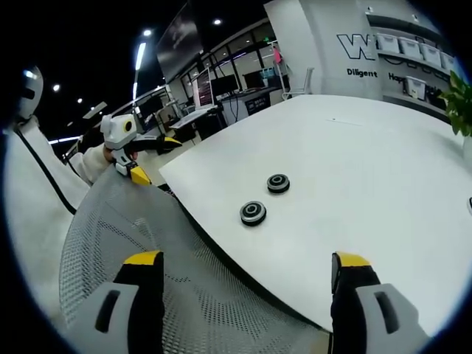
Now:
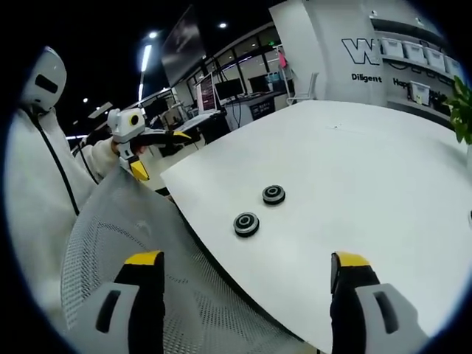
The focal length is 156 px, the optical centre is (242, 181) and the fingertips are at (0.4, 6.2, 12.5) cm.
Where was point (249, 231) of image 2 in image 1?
[256, 220]
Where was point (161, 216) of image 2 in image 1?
[160, 213]
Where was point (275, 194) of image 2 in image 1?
[279, 182]
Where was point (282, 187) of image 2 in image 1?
[286, 176]
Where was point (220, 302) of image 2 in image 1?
[224, 298]
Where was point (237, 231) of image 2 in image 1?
[243, 220]
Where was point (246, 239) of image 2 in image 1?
[253, 228]
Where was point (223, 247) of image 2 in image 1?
[230, 237]
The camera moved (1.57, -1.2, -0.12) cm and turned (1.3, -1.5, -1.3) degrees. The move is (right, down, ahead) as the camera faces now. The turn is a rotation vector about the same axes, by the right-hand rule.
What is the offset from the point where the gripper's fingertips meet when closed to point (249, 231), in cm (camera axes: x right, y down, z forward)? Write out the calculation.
Match in image 1: (256, 220)
Lens distortion: small
Corrected for the turn = (256, 220) rotated by (-1.3, 1.5, 1.3) degrees = (259, 224)
Shift in x = 259 - 249 = 10 px
Pixels from centre = 259 - 242 = 17 px
Depth = (focal length * move right - pixels from centre * move ahead) / shift = (156 * 1.57 - 17 * (-0.12)) / 10 = (244.92 - (-2.04)) / 10 = 246.96 / 10 = 24.7 cm
Right of the camera ≈ 1.0 cm
Down from the camera ≈ 8.3 cm
Offset = (right, down, depth) - fingertips = (1.0, 8.3, 24.7) - (0.4, 6.2, 12.5) = (0.6, 2.1, 12.2) cm
Between the fingers? no
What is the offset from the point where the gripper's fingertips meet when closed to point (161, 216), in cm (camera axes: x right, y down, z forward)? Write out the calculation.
Match in image 1: (160, 213)
Lens distortion: too large to triangulate
Depth by eye ≈ 30.4 cm
Right of the camera ≈ -18.0 cm
Down from the camera ≈ 7.8 cm
Offset = (right, down, depth) - fingertips = (-18.0, 7.8, 30.4) - (0.4, 6.2, 12.5) = (-18.4, 1.6, 17.9) cm
Between the fingers? no
